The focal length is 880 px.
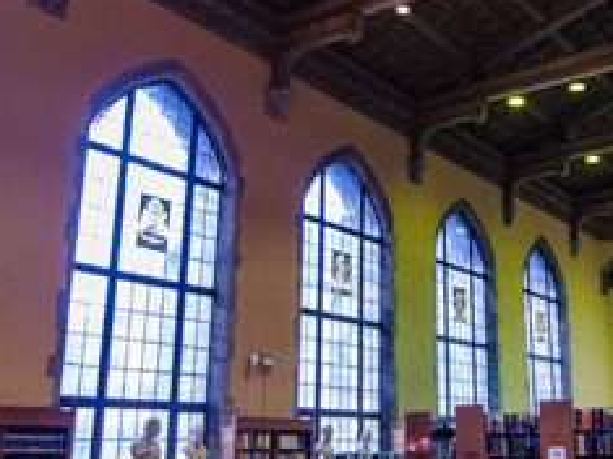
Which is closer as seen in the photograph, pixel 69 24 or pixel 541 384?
pixel 69 24

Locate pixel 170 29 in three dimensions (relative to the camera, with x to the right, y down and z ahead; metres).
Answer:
(-1.46, -2.22, 9.86)

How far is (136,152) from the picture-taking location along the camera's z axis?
9.51m

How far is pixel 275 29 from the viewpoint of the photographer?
11.0 metres

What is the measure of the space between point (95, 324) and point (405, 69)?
614cm

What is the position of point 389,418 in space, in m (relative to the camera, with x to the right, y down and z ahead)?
(1.15, 2.48, 11.90)

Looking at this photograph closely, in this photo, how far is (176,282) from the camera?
9685mm

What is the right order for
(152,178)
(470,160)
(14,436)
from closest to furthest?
(14,436) → (152,178) → (470,160)

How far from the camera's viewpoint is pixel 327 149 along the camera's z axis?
1178 centimetres

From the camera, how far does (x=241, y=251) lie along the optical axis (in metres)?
10.3

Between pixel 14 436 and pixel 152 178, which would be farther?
pixel 152 178

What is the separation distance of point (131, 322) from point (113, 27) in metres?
3.01

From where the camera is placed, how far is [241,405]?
9869mm

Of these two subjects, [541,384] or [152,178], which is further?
[541,384]

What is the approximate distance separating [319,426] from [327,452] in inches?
29.0

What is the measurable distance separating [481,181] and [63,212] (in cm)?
819

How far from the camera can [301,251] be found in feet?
36.7

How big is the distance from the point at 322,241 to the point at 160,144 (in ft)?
9.09

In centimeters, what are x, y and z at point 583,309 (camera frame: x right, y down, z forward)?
(551, 158, 1712)

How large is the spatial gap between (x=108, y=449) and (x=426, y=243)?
6.01 meters

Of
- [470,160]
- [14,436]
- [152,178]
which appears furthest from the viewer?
[470,160]

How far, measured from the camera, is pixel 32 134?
331 inches

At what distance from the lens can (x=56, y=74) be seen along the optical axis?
8675 millimetres
